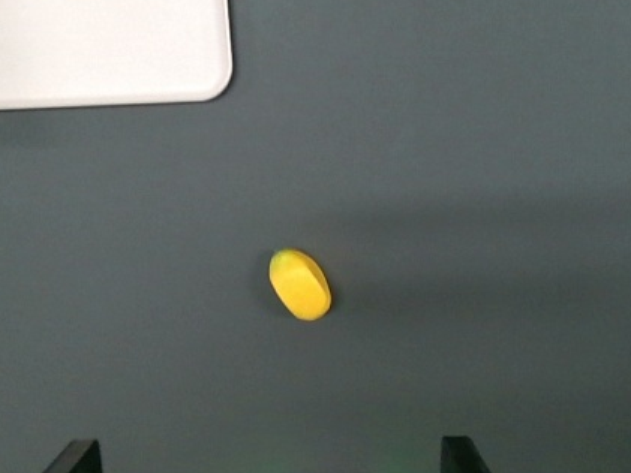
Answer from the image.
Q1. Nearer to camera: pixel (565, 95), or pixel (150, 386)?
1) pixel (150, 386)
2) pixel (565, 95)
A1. 2

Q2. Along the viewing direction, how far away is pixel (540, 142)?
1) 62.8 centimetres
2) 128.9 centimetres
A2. 1

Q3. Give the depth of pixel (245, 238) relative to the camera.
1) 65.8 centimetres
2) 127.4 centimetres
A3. 1

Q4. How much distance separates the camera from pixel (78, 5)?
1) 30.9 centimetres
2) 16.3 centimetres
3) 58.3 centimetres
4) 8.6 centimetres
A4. 3

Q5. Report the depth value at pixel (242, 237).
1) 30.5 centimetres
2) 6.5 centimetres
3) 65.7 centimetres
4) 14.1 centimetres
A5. 3

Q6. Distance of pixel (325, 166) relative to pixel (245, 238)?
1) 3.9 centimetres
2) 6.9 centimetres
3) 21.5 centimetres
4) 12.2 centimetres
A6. 4

